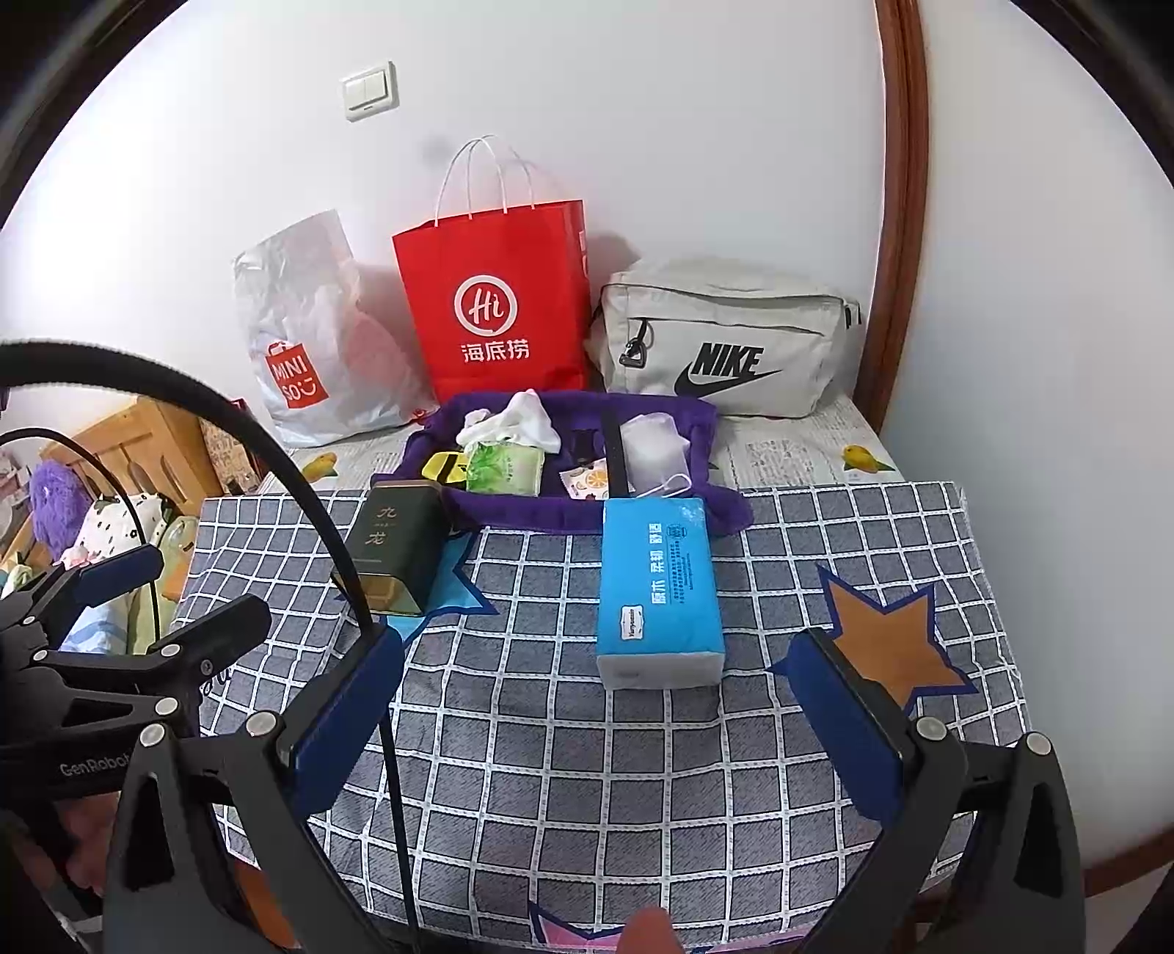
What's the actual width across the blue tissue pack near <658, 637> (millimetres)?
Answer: Best guess: 84 millimetres.
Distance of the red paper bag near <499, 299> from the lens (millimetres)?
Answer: 521 millimetres from the camera.
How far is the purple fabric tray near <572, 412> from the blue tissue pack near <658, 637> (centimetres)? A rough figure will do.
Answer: Roughly 36 centimetres.
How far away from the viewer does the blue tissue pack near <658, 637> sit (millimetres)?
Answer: 291 millimetres from the camera.
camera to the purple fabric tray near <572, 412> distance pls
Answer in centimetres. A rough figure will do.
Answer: Somewhere near 58 centimetres.
